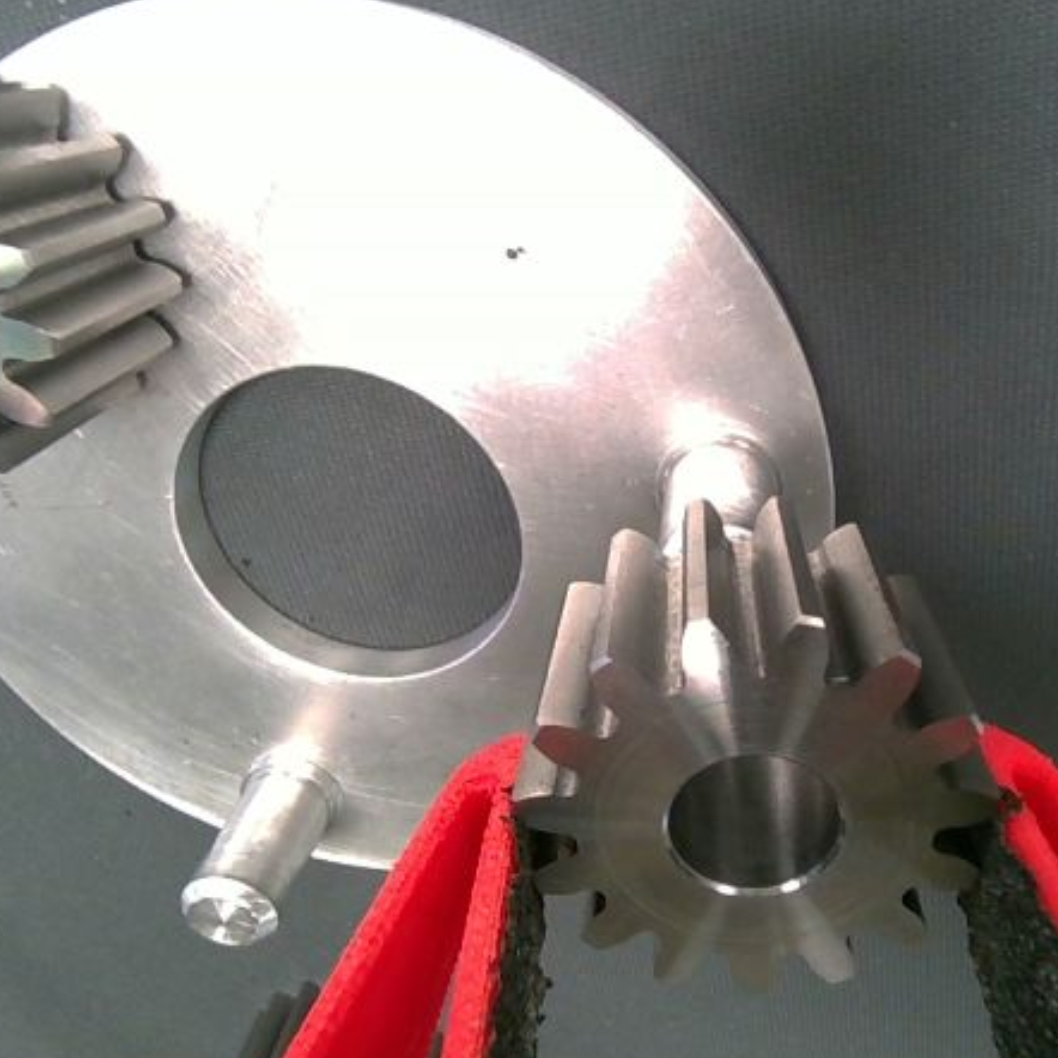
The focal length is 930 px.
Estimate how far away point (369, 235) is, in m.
0.109
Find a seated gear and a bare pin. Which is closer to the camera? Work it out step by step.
Seated gear: pixel (10, 252), depth ≈ 8.5 cm
Bare pin: pixel (269, 850), depth ≈ 13.8 cm
Depths: 8.5 < 13.8
Answer: seated gear
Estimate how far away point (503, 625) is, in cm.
13.7
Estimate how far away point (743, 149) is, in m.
0.108
